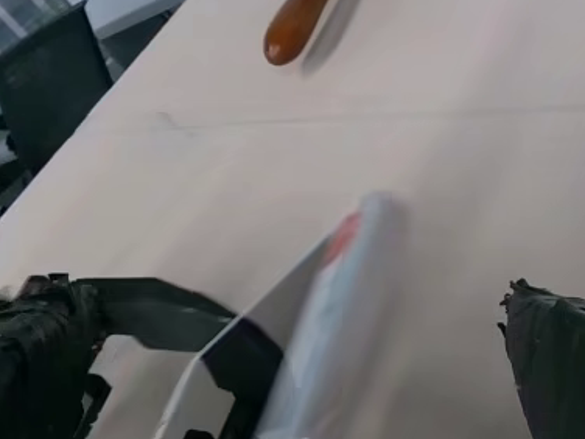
the spot at pixel x=535, y=352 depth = 9 centimetres
lens-to-spot at pixel x=143, y=324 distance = 20 centimetres
the spot at pixel x=245, y=430 distance from the spot at pixel x=226, y=351 = 2 centimetres
measured depth of the spot at pixel x=190, y=431 = 16 centimetres
the spot at pixel x=245, y=430 camera depth = 16 centimetres
